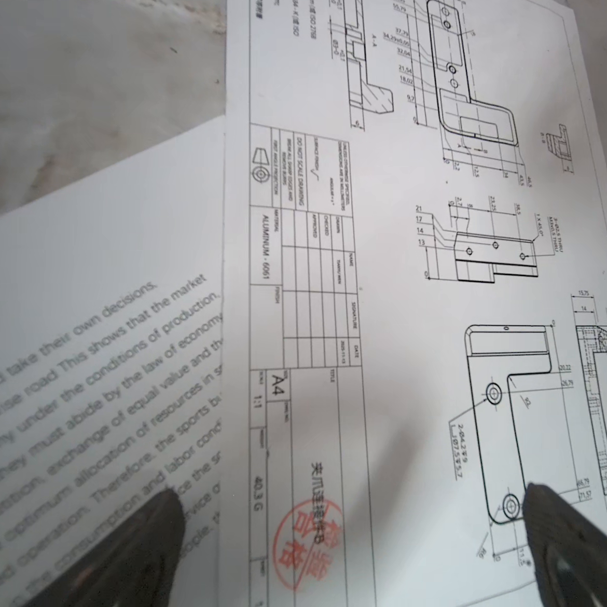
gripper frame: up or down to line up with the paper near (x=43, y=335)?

up

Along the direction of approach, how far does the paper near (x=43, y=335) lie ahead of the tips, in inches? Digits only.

0.8

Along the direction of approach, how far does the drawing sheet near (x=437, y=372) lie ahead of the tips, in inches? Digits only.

2.0

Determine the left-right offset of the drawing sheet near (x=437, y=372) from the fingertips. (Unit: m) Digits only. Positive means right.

0.034

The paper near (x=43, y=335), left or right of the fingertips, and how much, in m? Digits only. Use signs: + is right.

-0.083

